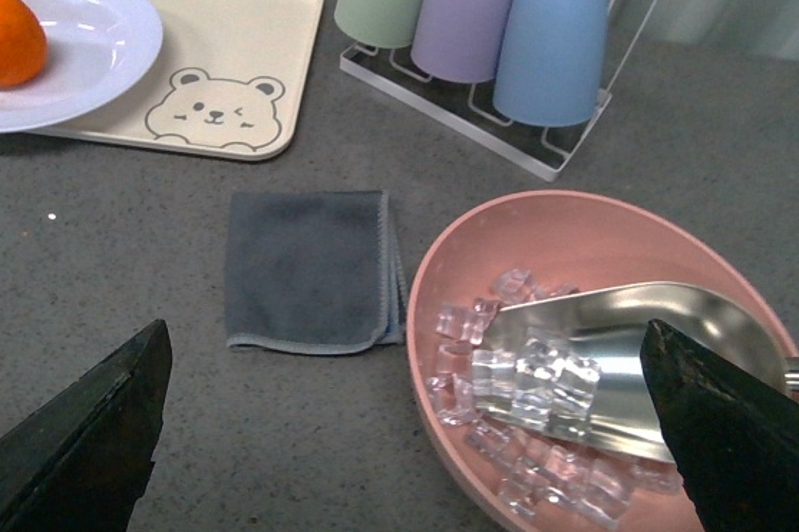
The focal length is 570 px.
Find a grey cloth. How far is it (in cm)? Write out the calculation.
Position in the image: (314, 286)
Edge pixels: (225, 274), (401, 272)
Span in pixels = sqrt((401 - 225)**2 + (274 - 272)**2) = 176 px
Physical span ~ 12.2 cm
Distance from the camera = focal length * physical span / span in pixels = 570 * 12.2 / 176 = 39.5 cm
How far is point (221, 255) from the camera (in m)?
0.410
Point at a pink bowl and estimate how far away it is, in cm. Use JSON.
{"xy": [590, 241], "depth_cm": 35.7}
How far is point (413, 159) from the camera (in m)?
0.487
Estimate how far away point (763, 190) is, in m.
0.500
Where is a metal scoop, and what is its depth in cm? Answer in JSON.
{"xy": [601, 321], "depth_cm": 31.9}
